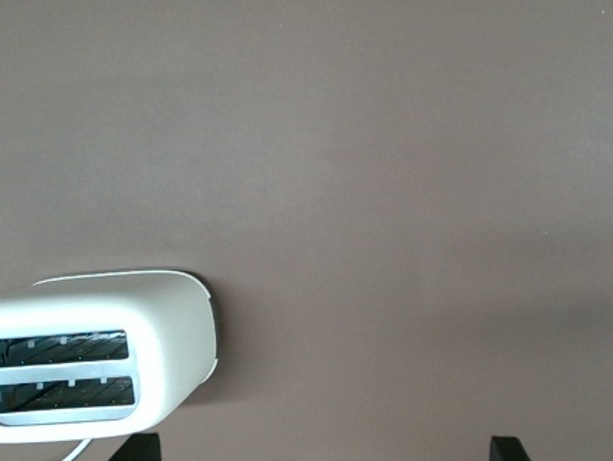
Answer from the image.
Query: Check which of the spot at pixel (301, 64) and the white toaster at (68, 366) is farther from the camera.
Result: the spot at pixel (301, 64)
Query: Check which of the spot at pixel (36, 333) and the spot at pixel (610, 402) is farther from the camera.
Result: the spot at pixel (610, 402)
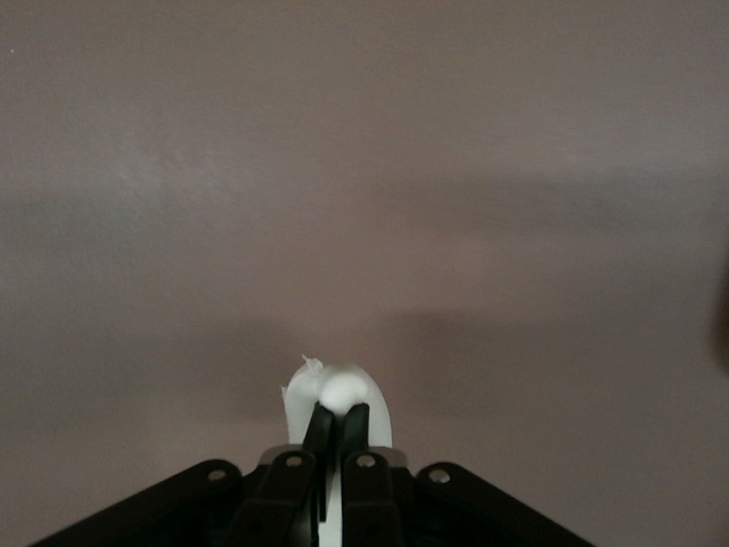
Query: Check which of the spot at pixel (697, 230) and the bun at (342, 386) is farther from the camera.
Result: the spot at pixel (697, 230)
